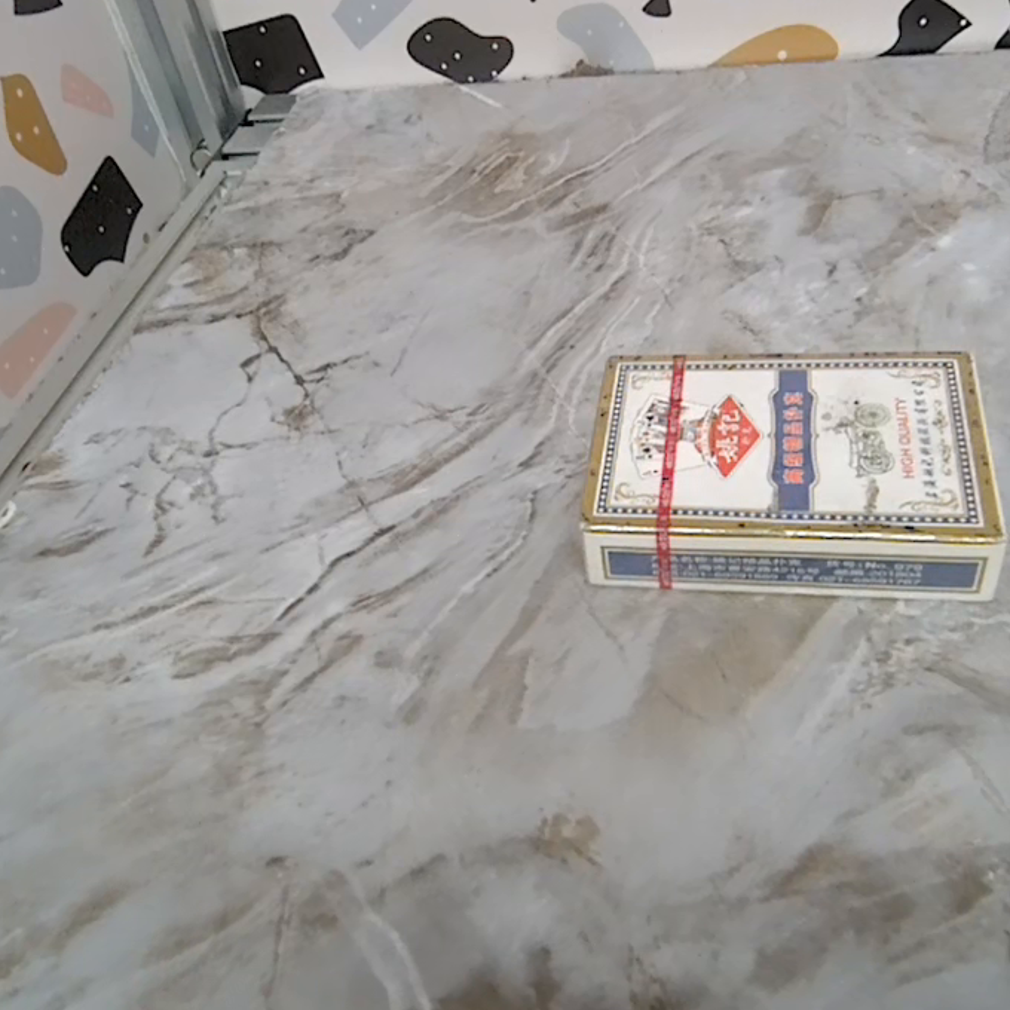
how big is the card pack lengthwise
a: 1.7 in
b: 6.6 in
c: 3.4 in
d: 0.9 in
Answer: c
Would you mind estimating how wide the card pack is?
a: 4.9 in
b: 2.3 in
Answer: b
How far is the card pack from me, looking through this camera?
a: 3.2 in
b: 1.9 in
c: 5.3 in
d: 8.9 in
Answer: d
